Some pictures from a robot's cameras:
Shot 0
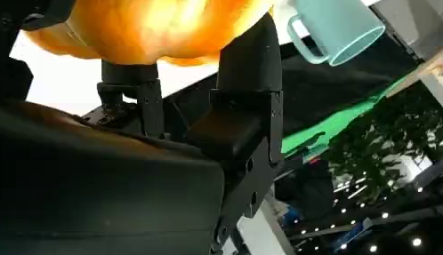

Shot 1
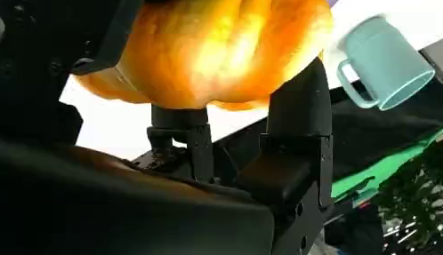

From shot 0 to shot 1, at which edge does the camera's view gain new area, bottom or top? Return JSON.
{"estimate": "top"}
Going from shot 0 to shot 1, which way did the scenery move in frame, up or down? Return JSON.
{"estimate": "down"}
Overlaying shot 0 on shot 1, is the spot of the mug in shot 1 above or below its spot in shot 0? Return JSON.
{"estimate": "below"}
